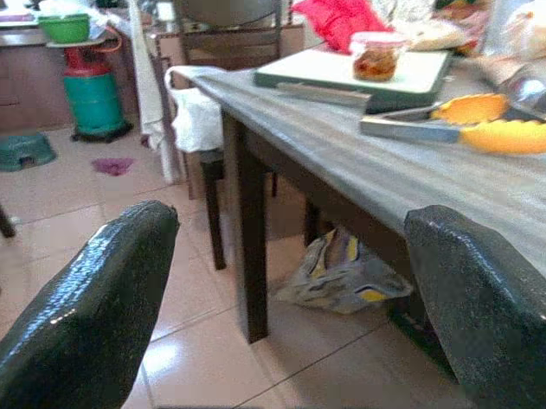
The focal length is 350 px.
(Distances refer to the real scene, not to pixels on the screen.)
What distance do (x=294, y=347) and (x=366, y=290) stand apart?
0.844 ft

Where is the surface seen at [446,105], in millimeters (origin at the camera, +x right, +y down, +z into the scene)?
(200, -114, 404)

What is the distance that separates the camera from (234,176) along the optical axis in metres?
0.664

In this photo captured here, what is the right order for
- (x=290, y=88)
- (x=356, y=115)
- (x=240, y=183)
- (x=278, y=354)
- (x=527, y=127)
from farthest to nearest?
(x=278, y=354), (x=240, y=183), (x=290, y=88), (x=356, y=115), (x=527, y=127)

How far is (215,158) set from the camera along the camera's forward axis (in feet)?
3.179

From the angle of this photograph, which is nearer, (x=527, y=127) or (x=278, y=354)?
(x=527, y=127)

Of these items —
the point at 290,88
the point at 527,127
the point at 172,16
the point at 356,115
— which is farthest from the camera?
the point at 172,16

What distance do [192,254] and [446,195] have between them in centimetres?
105.9

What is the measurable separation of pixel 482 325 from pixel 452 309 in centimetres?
1.1

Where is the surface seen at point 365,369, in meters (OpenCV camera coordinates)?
(0.237, 0.422, 0.903)

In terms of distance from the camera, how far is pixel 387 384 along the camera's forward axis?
0.871 m

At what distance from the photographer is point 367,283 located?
2.852ft

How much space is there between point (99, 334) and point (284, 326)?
1.002m

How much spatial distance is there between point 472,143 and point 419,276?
0.301 metres

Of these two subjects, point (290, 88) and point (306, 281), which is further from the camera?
point (306, 281)

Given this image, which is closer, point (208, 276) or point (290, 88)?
point (290, 88)

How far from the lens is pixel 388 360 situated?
3.020 ft

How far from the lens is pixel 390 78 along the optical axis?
51.0 centimetres

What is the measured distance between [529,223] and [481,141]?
11.6 centimetres

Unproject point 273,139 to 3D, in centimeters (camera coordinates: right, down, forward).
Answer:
(0.1, -7.6, 40.7)

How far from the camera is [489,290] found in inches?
2.56

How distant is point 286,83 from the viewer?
0.534m

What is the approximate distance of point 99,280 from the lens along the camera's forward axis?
63mm
